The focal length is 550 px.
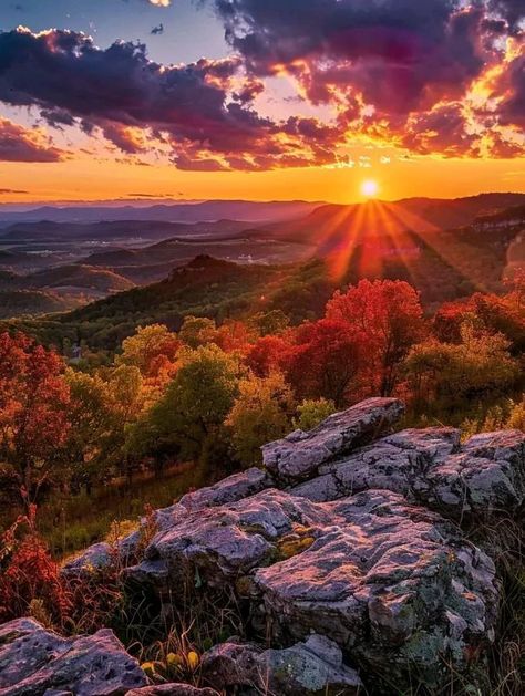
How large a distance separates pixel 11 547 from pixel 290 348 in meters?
35.7

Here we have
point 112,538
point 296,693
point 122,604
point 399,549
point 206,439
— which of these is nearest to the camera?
point 296,693

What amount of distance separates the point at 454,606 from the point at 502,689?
0.83m

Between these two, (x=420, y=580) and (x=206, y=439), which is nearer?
(x=420, y=580)

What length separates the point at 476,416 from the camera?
27.4 metres

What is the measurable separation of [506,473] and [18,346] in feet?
97.3

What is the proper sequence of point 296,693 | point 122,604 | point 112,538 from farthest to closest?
point 112,538 → point 122,604 → point 296,693

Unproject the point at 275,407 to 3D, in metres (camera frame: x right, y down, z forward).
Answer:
(0.71, 3.35, 30.83)

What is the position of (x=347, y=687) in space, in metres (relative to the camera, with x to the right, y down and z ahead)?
(0.81, 3.23, 5.23)

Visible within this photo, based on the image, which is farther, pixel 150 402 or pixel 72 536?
pixel 150 402

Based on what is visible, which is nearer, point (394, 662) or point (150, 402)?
point (394, 662)

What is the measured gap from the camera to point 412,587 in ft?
18.5

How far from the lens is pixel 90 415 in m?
43.3

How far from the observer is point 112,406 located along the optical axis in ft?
147

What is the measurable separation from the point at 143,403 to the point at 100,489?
7.84 m

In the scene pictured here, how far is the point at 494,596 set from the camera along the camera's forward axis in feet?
20.7

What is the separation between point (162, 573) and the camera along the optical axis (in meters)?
7.84

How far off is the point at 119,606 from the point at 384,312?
129 ft

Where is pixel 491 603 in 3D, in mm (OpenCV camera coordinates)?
(2575, 2881, 6195)

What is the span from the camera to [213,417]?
38.7 m

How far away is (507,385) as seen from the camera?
34594 mm

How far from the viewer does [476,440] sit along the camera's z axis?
1096 centimetres

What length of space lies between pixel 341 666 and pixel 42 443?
104ft
